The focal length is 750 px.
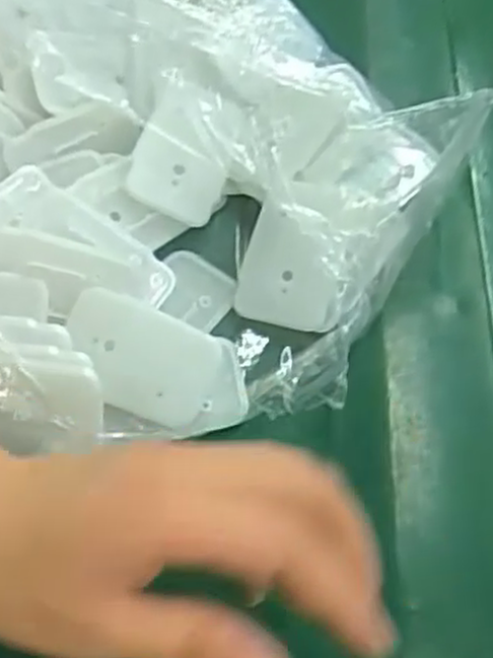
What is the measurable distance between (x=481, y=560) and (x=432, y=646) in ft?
0.12

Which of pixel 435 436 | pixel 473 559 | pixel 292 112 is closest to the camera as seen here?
pixel 473 559

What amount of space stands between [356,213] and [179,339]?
96mm

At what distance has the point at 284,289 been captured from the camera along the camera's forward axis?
0.34m

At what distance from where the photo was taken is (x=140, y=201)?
1.174 ft

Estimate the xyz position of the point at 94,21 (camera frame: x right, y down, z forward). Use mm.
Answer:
(-74, -149, 384)

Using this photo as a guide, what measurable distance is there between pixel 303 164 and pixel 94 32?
123 mm

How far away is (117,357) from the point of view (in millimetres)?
322

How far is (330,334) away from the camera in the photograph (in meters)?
0.34

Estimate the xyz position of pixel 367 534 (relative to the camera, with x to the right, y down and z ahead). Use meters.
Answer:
(0.036, 0.061, 0.220)

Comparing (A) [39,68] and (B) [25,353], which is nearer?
(B) [25,353]

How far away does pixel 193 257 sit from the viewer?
1.209ft

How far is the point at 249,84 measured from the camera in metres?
0.35

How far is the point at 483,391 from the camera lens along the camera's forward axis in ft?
1.04

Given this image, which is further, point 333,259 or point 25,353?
point 333,259

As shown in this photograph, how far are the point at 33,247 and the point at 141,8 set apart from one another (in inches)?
5.63

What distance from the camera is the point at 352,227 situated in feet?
1.12

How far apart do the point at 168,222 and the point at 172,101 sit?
0.177 feet

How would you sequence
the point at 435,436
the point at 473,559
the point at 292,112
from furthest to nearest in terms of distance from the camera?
the point at 292,112 → the point at 435,436 → the point at 473,559

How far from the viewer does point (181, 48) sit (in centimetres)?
37.5

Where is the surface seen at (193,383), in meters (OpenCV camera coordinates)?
(-0.023, 0.024, 0.324)

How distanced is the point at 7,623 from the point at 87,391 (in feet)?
0.36

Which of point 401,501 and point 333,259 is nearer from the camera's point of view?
point 401,501
